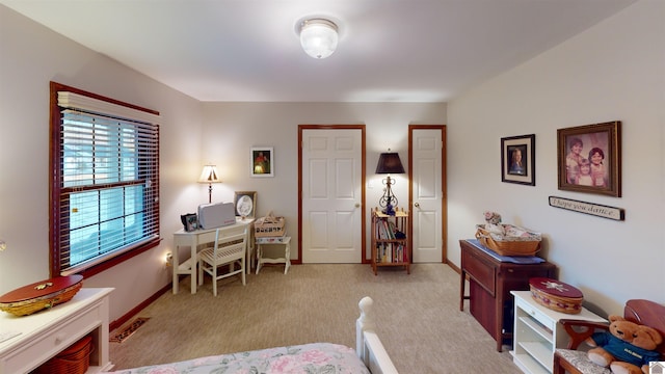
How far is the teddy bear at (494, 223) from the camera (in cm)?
252.9
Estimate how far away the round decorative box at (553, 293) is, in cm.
173.1
